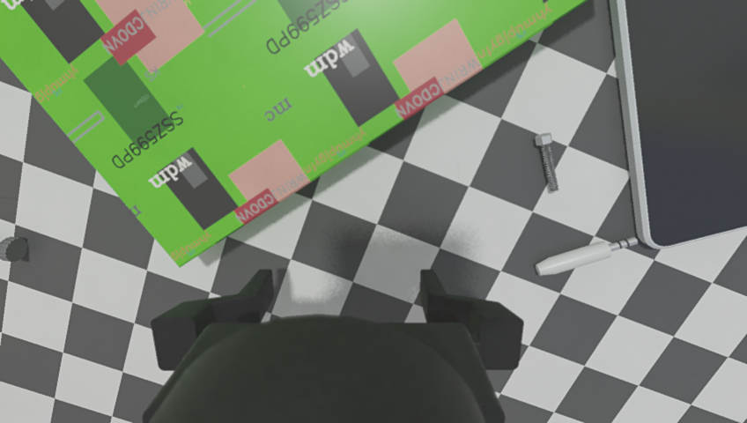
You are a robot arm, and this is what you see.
> how much distance between gripper fingers and the plug near <581, 256>
Answer in centimetres. Answer in JSON.
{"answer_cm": 11.2}
> where's the phone near <684, 115> from the tool tip, lateral vertical and depth
Answer in centimetres. Answer in JSON. Count left and up and forward as positive.
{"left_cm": -14.3, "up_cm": 7.2, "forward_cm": 1.1}
> Does the bolt near <548, 159> lie left or right of the jaws? Answer in JSON.
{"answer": "right"}
> Fingertips to pixel <125, 308>: how far, in centimetres? Answer in JSON.
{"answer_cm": 12.6}
> What move in the plane perpendicular to the gripper's axis makes the tool tip face pixel <561, 53> head-on, in centimetres? Answer in JSON. Use signs: + is left and up.
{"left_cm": -9.2, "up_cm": 9.7}
> How far ahead of your fingertips is the bolt near <548, 159>, counting only the way the gripper faces, in centimetres? Answer in JSON.
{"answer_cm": 1.7}
> How far should you strafe to line up with pixel <542, 53>, in centimetres? Answer in JSON. Positive means left.
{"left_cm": -8.4}
